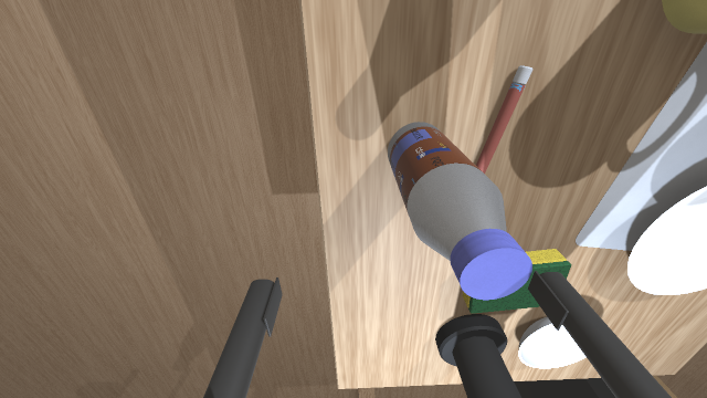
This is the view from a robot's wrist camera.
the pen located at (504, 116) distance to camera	0.225 meters
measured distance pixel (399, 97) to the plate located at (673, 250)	0.360 meters
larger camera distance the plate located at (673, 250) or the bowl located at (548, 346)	The bowl
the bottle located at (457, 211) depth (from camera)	0.133 meters
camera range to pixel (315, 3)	0.192 meters
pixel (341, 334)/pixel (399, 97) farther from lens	Pixel (341, 334)
